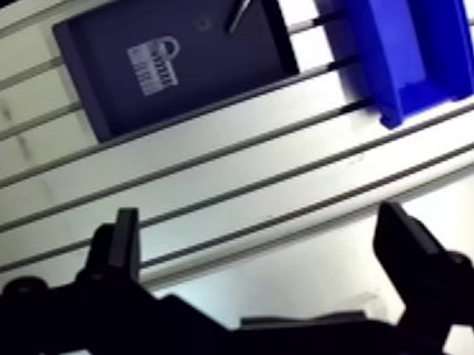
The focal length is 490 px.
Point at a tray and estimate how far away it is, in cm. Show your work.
Position in the image: (109, 90)
Edge pixels: (73, 84), (279, 11)
Size in the image = sqrt((279 - 73)**2 + (84 - 11)**2) = 219 px
Actual size ~ 20.9 cm
Depth = focal length * actual size / size in the image = 490 * 20.9 / 219 = 46.8 cm
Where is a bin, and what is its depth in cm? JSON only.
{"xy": [406, 31], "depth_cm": 47.1}
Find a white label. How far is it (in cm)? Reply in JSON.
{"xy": [157, 61], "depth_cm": 47.6}
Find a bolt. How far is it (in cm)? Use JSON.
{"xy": [243, 9], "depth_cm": 45.0}
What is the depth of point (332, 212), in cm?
54.7
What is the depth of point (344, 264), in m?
0.56
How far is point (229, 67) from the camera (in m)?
0.48
